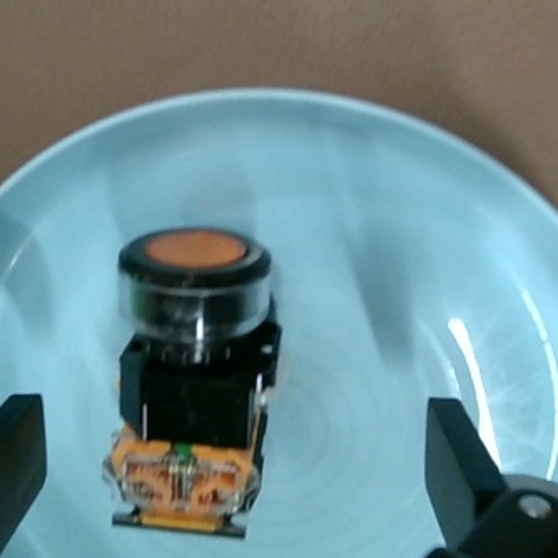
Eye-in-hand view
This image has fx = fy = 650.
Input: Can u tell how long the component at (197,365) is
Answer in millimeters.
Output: About 71 mm.
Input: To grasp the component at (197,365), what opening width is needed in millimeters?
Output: About 35 mm.
